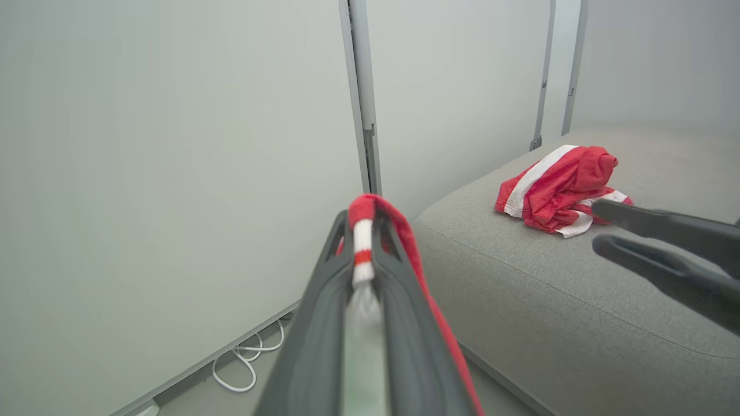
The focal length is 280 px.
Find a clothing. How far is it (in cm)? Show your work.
Location: (548, 197)
Edges: (540, 160), (585, 231)
Size in the image = √((585 - 540)² + (231 - 160)²) = 84 px
True size ≈ 14.2 cm
Depth = focal length · true size / size in the image = 280 · 14.2 / 84 = 47.3 cm
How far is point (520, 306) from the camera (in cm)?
44.1
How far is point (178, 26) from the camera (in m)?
0.47
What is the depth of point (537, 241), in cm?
47.5
